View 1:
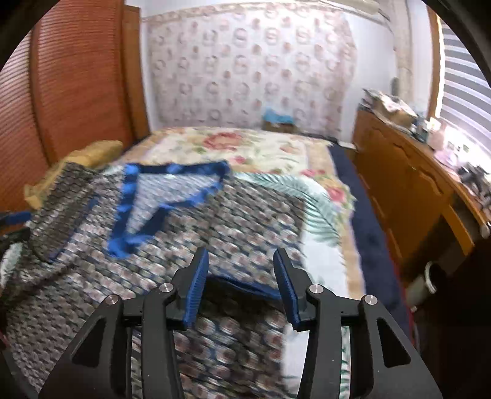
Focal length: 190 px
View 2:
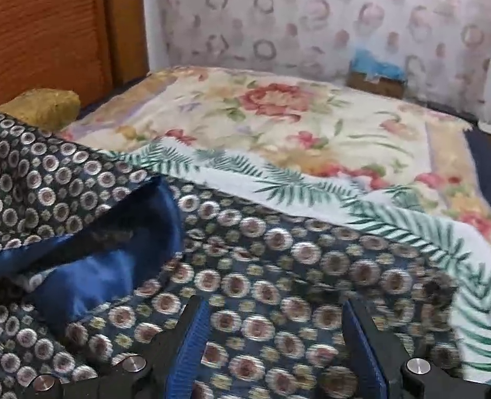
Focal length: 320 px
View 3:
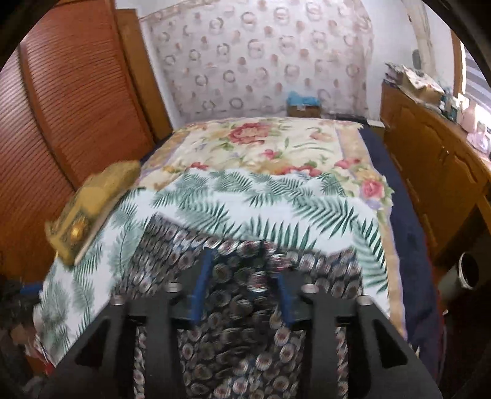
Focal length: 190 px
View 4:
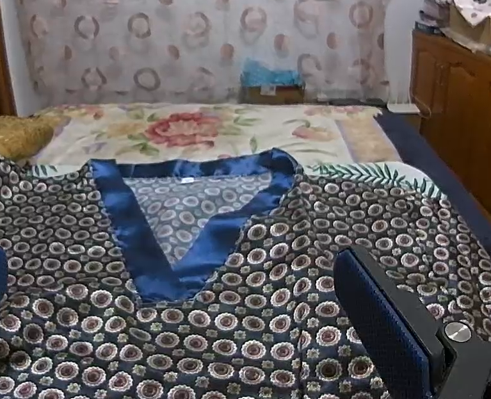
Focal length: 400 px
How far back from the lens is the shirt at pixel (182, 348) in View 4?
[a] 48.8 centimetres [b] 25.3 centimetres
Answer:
b
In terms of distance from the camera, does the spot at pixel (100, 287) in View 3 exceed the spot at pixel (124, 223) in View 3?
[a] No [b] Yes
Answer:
a
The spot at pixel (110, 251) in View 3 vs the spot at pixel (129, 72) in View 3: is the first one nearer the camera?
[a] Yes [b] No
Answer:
a
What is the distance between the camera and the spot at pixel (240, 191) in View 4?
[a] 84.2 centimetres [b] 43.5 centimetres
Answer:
b
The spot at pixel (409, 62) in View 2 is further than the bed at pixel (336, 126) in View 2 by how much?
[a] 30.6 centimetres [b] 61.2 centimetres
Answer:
b
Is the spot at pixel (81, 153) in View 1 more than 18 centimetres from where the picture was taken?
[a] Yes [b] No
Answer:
a
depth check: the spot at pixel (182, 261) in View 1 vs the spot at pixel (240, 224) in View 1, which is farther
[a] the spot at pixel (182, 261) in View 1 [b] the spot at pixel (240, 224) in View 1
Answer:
b
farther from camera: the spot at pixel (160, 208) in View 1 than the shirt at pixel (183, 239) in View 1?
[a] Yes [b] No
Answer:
a
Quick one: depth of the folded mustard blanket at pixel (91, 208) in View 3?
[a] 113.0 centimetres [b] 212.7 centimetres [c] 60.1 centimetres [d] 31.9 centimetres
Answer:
d
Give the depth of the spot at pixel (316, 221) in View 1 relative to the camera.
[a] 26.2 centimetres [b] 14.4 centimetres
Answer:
a
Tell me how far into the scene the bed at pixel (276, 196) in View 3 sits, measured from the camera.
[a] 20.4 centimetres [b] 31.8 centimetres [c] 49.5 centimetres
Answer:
b
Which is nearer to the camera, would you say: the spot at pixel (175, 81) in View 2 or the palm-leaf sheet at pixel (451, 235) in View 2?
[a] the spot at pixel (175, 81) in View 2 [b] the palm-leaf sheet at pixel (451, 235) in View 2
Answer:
b
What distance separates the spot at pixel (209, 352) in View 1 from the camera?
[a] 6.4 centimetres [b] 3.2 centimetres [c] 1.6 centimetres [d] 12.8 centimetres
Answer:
d
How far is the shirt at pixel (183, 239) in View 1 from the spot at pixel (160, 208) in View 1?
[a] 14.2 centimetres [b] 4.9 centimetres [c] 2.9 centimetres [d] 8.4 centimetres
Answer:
d
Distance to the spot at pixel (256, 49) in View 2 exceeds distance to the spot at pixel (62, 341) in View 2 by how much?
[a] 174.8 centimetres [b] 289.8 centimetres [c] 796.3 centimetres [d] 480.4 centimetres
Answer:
a
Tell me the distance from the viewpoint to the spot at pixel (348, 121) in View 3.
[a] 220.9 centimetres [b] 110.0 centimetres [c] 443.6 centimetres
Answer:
b
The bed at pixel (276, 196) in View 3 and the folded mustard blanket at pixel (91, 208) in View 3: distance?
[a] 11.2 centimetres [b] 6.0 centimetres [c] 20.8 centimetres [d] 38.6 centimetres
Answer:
d
